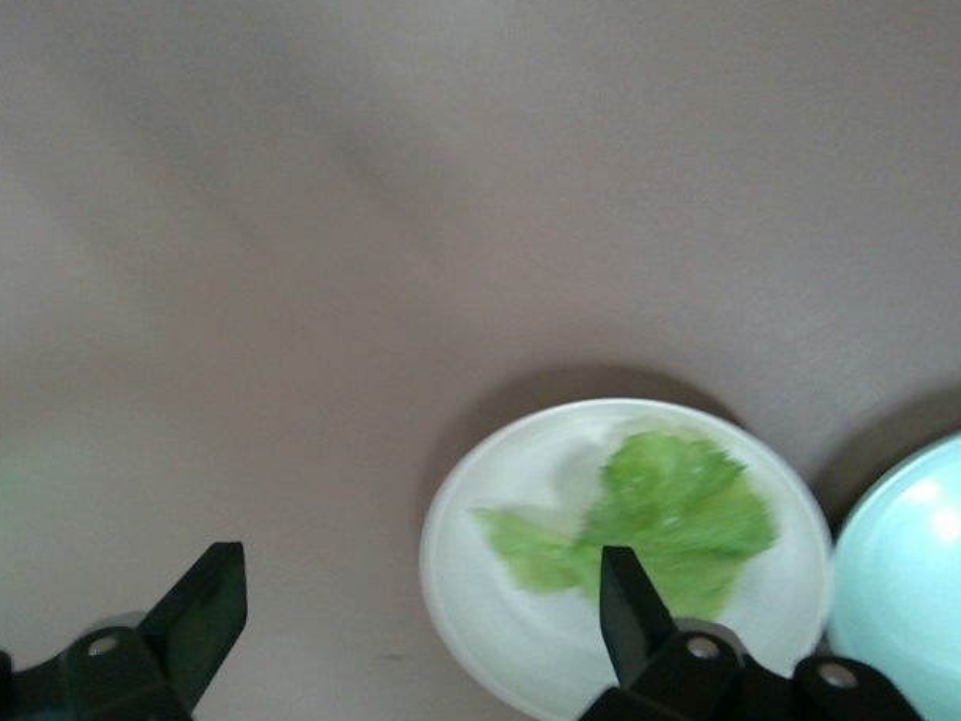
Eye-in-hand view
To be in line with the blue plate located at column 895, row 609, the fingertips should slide 25.6 centimeters right.
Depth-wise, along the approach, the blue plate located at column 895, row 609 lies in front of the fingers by 17.1 centimeters.
